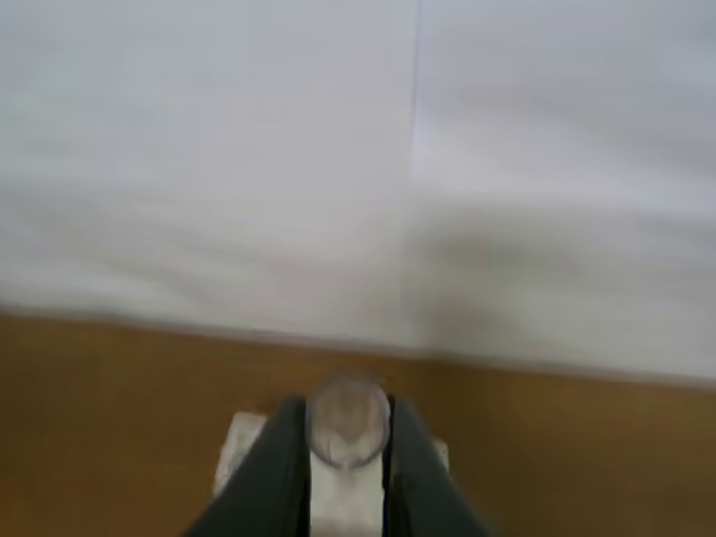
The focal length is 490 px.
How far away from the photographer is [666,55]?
0.272m

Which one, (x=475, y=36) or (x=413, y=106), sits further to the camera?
(x=413, y=106)

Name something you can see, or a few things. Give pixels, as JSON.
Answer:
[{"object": "clear test tube", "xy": [348, 422]}, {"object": "rack", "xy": [231, 454]}]

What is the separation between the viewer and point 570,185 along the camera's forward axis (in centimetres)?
34.7

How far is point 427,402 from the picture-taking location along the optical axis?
1.619ft

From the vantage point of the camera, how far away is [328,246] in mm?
431

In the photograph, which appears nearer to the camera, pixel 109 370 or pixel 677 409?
pixel 677 409

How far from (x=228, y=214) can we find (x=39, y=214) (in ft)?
0.650

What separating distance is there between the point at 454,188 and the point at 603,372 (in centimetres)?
28.3

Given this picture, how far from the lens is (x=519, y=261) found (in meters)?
0.412

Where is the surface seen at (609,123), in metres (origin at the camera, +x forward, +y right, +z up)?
(0.308, 0.156, 0.091)

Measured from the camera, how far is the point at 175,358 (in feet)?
1.778

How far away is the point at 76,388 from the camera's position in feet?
1.711

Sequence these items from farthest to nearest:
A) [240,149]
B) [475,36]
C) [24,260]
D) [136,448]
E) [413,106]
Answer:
1. [24,260]
2. [136,448]
3. [240,149]
4. [413,106]
5. [475,36]

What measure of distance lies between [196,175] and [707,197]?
1.223 ft

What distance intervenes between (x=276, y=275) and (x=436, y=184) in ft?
0.616

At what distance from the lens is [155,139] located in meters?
0.367

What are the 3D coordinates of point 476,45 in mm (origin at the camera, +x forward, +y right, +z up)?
(284, 68, 129)
